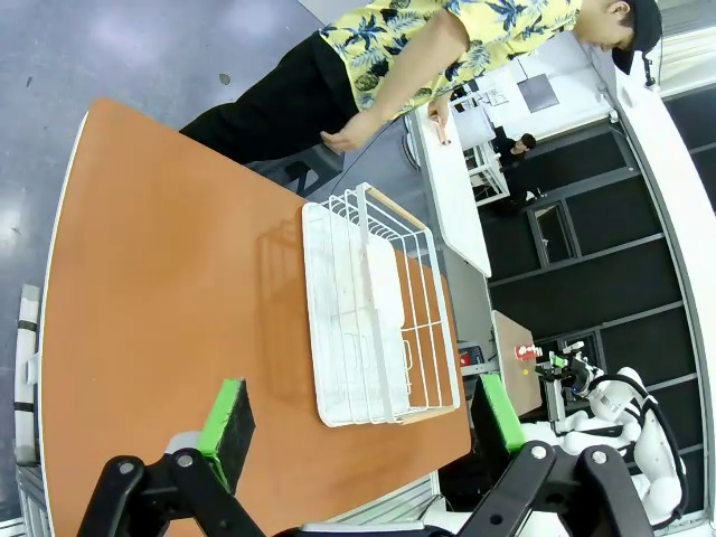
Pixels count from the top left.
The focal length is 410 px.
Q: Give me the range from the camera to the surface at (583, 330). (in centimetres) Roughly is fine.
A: The surface at (583, 330) sits about 359 centimetres away.
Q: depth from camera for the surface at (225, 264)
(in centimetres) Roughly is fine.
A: Somewhere near 57 centimetres.
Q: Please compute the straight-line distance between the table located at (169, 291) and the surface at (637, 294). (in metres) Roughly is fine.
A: Around 4.14 metres.
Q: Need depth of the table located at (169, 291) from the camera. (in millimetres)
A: It's roughly 480 millimetres from the lens.
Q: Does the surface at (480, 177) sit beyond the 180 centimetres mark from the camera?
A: yes
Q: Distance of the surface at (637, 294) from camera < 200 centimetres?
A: no
